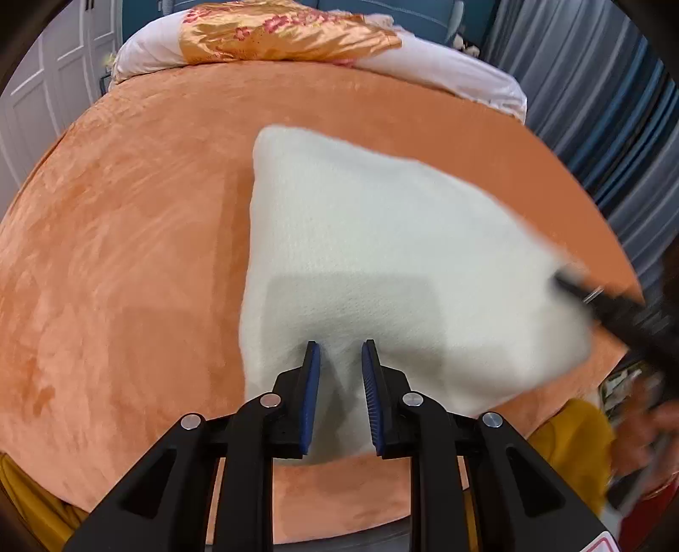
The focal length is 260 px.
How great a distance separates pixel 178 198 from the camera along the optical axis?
0.780ft

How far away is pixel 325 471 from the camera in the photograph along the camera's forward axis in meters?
0.14

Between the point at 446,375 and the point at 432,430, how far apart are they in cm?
8.5

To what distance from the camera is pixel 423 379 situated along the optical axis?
0.14m

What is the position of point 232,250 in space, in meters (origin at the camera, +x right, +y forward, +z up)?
(-0.096, 0.217, 0.031)

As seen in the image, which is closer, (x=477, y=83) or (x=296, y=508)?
(x=296, y=508)

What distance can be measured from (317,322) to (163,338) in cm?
13.1

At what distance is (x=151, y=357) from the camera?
155mm

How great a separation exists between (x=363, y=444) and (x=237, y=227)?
0.21 metres

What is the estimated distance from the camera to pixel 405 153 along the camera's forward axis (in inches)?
13.90

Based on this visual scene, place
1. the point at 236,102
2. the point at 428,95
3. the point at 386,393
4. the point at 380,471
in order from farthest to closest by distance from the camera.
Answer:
the point at 428,95
the point at 236,102
the point at 380,471
the point at 386,393

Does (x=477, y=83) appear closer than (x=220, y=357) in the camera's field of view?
No

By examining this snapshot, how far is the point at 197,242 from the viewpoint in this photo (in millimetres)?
214

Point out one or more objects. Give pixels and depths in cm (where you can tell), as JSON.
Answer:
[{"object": "white garment", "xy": [382, 263]}, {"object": "pillow", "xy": [288, 38]}, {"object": "orange bedspread", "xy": [127, 254], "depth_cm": 19.2}]

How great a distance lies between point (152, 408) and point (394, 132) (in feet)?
1.60

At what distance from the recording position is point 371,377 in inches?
3.73

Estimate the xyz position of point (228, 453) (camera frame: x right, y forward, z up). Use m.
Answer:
(-0.029, 0.053, -0.043)

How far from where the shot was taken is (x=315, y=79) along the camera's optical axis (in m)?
0.50
